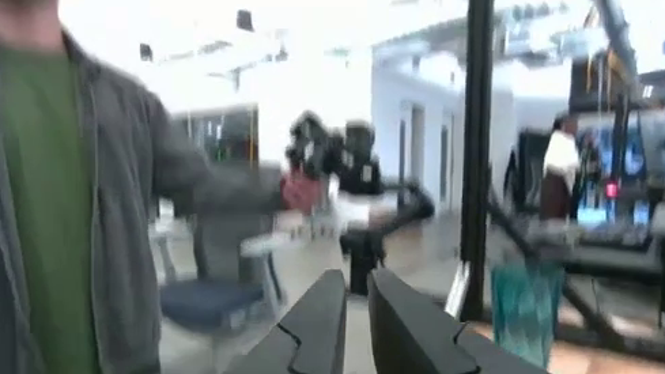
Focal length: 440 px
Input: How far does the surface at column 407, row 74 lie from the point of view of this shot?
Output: 5.39 meters
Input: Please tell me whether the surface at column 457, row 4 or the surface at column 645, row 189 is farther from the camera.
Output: the surface at column 457, row 4
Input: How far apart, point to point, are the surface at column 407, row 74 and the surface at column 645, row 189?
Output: 2.83 meters
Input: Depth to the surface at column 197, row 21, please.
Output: 4.81 meters
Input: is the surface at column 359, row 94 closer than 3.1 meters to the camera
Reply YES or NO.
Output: NO
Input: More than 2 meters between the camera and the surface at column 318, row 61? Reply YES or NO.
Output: YES
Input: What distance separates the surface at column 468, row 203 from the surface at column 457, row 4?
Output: 4.50 meters
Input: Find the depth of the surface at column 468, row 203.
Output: 0.80 meters
